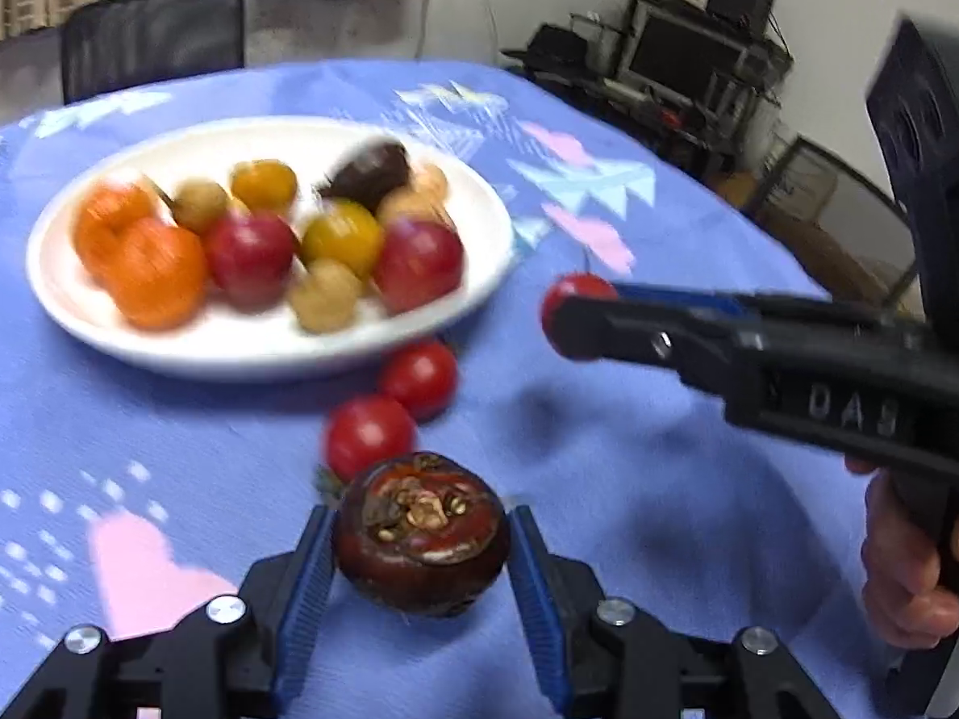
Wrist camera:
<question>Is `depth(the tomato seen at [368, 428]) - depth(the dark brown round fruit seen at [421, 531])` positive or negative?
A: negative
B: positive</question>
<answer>B: positive</answer>
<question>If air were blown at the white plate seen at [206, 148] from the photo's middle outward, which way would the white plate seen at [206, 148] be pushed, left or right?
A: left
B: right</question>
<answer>A: left</answer>
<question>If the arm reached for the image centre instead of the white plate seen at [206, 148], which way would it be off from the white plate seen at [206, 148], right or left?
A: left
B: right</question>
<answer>B: right</answer>
